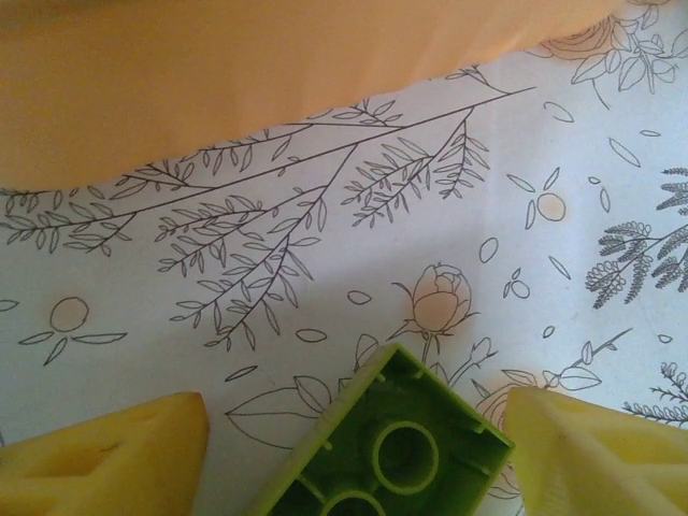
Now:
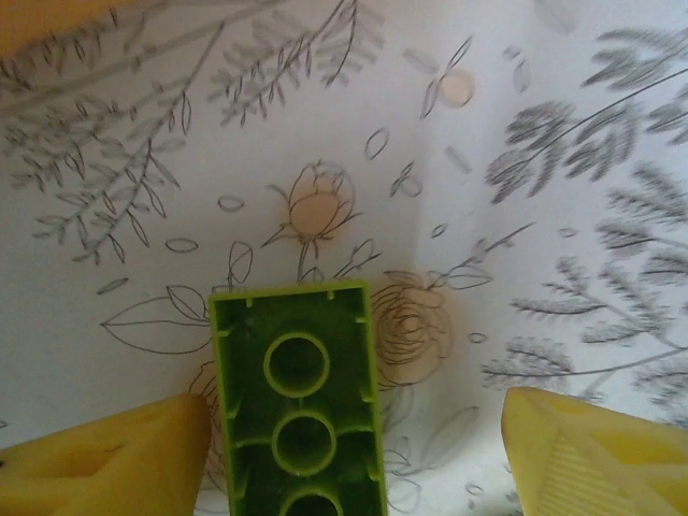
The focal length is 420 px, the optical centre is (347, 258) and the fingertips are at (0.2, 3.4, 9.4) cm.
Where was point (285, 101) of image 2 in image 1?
[408, 209]
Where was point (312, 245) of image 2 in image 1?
[434, 341]
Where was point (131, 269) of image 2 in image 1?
[261, 357]
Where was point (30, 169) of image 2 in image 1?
[177, 255]
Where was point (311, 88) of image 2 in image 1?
[430, 200]
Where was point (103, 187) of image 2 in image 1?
[242, 276]
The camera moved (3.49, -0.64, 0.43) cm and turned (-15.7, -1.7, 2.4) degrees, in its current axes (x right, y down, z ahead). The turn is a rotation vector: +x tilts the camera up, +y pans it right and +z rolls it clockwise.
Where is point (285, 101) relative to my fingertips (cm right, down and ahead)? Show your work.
In image 1: (408, 209)
Lens distortion: small
Without the rotation = (408, 209) rotated by (15.7, 1.7, -2.4) degrees = (421, 82)
Disparity in x = 421 − 285 = 136 px
Pixels from centre = 421 − 347 = 74 px
Depth = (focal length × move right − pixels from centre × move ahead) ÷ disparity = (420 × 3.49 − 74 × 0.43) ÷ 136 = (1465.8 − 31.82) ÷ 136 = 1433.98 ÷ 136 = 10.5 cm
Right of the camera = (x − centre x) × depth ÷ focal length = (285 − 347) × 10.5 ÷ 420 = -1.6 cm
Down from the camera = (y − centre y) × depth ÷ focal length = (101 − 258) × 10.5 ÷ 420 = -3.9 cm
From the fingertips = (right, down, depth) − fingertips = (-1.6, -3.9, 10.5) − (0.2, 3.4, 9.4) = (-1.8, -7.3, 1.1) cm
Would the fingertips close on that exact spot? no
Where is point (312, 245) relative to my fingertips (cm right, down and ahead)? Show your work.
In image 1: (434, 341)
Lens distortion: small
Without the rotation = (434, 341) rotated by (15.7, 1.7, -2.4) degrees = (447, 221)
Disparity in x = 447 − 312 = 135 px
Pixels from centre = 447 − 347 = 100 px
Depth = (focal length × move right − pixels from centre × move ahead) ÷ disparity = (420 × 3.49 − 100 × 0.43) ÷ 135 = (1465.8 − 43) ÷ 135 = 1422.8 ÷ 135 = 10.5 cm
Right of the camera = (x − centre x) × depth ÷ focal length = (312 − 347) × 10.5 ÷ 420 = -0.9 cm
Down from the camera = (y − centre y) × depth ÷ focal length = (245 − 258) × 10.5 ÷ 420 = -0.3 cm
From the fingertips = (right, down, depth) − fingertips = (-0.9, -0.3, 10.5) − (0.2, 3.4, 9.4) = (-1.1, -3.7, 1.1) cm
Would the fingertips close on that exact spot? no
